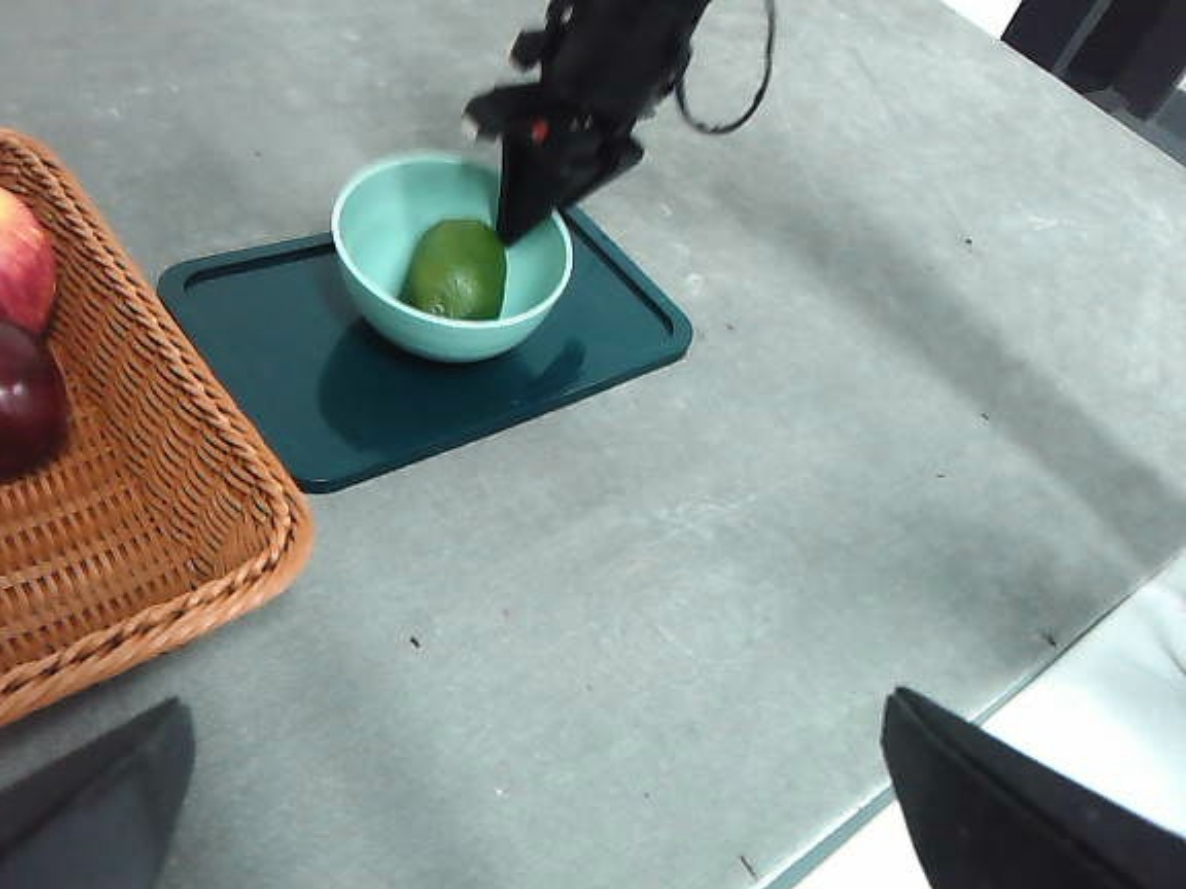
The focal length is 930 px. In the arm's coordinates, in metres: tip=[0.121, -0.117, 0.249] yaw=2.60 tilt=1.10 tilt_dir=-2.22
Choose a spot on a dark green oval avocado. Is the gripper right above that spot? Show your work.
Dark green oval avocado: at (460, 270)
Where the gripper would land: below the picture
Error right in the picture ≈ -0.009 m
Error up in the picture ≈ 0.337 m
Picture right, in the arm's axes = (cos(yaw), sin(yaw)) = (cos(2.60), sin(2.60)) = (-0.857, 0.516)
Picture up, in the arm's axes = (-sin(yaw), cos(yaw)) = (-0.516, -0.857)
Move = error right · picture right + error up · picture up = -0.009 · (-0.857, 0.516) + 0.337 · (-0.516, -0.857) = (-0.166, -0.293) m
New position = tip + move = (0.121, -0.117) + (-0.166, -0.293) = (-0.045, -0.410) m
Distance to move = √((-0.166)² + (-0.293)²) = 0.337 m
Lined up (within 0.02 m)? 0.337 ≥ 0.02, so no
